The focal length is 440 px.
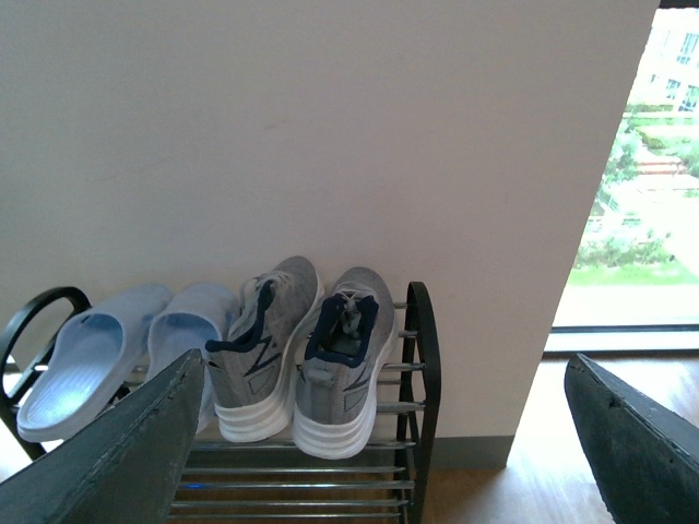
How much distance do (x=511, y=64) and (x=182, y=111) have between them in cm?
39.3

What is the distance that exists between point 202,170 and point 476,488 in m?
0.866

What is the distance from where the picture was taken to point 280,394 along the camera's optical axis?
1.499 ft

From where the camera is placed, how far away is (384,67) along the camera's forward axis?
1.640 feet

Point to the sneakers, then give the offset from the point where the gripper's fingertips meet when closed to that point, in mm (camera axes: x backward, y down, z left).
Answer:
(322, 384), offset (-311, 89, 34)

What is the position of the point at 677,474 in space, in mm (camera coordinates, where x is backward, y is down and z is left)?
(-69, 33, -52)

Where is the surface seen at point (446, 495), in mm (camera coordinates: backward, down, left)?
(-937, 495, -209)

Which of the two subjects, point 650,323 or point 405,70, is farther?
point 650,323

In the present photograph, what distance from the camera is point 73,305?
1.920 ft

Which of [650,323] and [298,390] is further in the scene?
[650,323]

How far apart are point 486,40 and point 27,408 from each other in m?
0.625

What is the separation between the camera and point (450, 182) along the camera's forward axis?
57.5cm

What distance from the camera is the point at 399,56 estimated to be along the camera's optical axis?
0.494 meters

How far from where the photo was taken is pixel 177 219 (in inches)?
23.65

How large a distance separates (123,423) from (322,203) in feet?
1.735

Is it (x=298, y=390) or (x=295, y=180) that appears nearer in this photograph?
(x=298, y=390)

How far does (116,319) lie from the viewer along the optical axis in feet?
1.665

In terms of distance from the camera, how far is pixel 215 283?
0.653 metres
